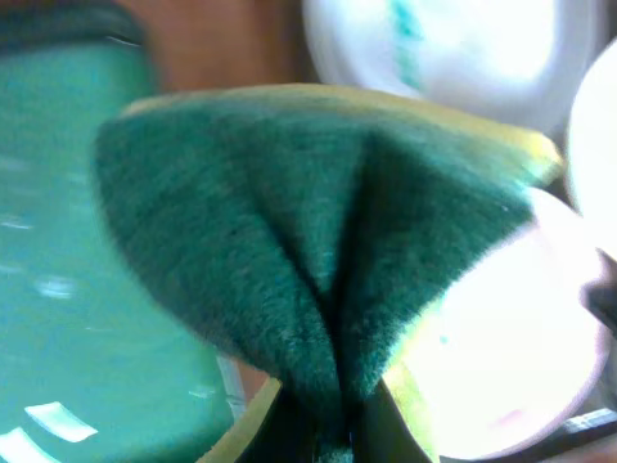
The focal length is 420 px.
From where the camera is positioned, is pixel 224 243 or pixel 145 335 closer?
pixel 224 243

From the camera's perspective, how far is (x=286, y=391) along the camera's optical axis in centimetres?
7.4

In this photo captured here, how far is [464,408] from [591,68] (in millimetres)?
255

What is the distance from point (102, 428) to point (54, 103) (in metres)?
0.189

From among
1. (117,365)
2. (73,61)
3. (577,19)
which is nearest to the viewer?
(73,61)

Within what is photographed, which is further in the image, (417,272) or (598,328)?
(598,328)

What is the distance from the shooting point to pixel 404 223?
0.064 metres

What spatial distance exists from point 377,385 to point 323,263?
0.087ft

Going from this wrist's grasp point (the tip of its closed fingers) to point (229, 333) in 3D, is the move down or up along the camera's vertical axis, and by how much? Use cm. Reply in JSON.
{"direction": "up", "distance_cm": 1.7}

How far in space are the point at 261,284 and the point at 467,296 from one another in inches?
9.68

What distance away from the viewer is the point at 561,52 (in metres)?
0.280

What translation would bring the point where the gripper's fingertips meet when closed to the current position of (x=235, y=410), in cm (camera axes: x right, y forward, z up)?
(-5.1, 16.9, -7.8)

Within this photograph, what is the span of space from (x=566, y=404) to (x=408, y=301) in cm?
30.6

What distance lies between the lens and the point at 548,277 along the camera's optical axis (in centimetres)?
28.8

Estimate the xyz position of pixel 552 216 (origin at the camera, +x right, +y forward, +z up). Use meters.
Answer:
(0.172, 0.282, 0.010)

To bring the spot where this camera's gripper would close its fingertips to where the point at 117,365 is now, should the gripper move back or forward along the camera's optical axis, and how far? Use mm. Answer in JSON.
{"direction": "forward", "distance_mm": 159}

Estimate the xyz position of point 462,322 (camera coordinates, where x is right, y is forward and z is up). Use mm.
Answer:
(107, 283, -63)

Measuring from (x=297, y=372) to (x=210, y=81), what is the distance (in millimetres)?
223

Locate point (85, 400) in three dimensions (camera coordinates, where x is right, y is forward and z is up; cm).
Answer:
(-13.1, 25.4, -10.0)

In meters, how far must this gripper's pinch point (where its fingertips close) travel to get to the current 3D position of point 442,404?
0.231

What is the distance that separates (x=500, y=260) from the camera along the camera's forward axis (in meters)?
0.282

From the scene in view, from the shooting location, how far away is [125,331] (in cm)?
25.3

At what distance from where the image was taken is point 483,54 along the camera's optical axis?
0.274m

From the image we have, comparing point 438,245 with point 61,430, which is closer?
point 438,245

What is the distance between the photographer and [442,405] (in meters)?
0.289

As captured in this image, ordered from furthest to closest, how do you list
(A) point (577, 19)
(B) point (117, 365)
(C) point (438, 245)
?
1. (A) point (577, 19)
2. (B) point (117, 365)
3. (C) point (438, 245)

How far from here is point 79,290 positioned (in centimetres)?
24.7
